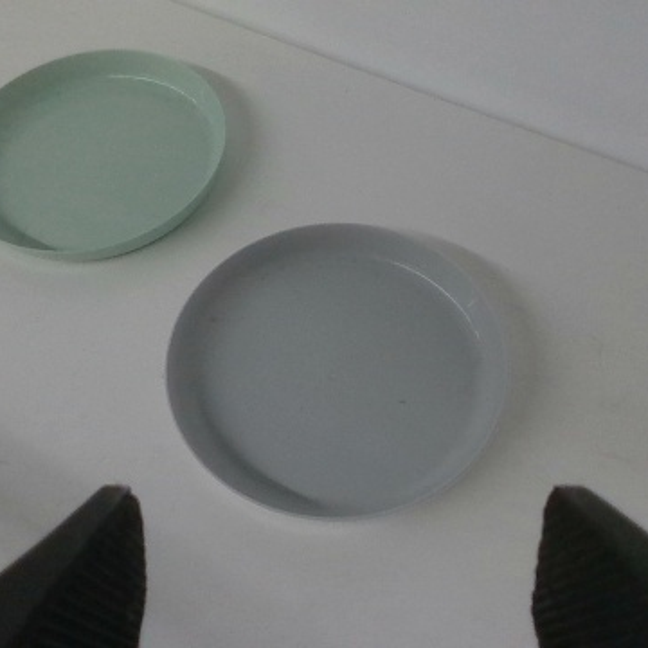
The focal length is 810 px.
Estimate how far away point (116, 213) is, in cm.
52.9
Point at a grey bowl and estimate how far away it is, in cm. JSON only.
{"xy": [335, 366], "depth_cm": 45.1}
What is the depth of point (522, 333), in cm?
45.2
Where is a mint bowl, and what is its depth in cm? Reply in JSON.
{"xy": [89, 153], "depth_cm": 56.3}
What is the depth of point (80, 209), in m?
0.535
